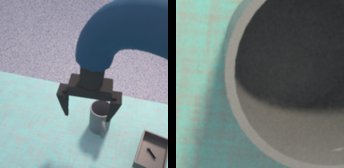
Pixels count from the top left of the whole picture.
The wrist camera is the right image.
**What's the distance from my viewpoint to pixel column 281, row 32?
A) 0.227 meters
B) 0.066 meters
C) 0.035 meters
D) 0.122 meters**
A

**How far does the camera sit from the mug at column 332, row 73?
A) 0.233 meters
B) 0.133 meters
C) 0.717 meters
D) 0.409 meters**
A

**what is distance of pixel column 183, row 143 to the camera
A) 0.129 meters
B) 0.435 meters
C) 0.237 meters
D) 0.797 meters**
C

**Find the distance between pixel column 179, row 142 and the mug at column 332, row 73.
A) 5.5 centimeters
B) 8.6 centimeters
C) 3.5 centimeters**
B

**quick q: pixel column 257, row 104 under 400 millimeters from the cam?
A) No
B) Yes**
B

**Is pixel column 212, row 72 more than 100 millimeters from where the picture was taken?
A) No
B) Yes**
B

